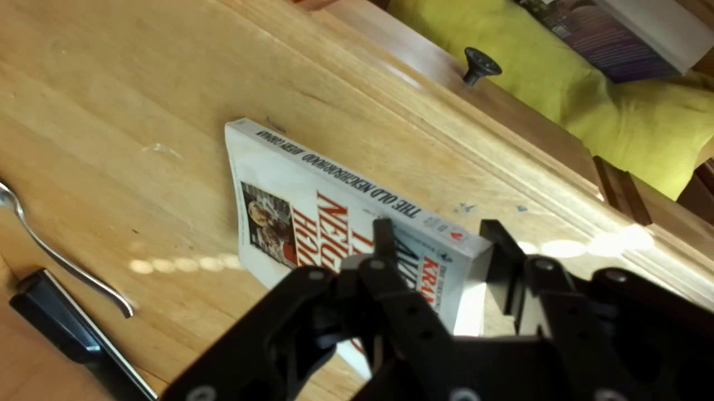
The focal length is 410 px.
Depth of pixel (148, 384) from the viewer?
48.8 cm
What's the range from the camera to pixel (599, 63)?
44.4 cm
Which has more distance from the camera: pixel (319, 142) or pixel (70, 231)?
Pixel (70, 231)
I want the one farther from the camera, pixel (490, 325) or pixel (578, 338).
Pixel (490, 325)
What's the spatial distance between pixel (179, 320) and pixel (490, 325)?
30.2 cm
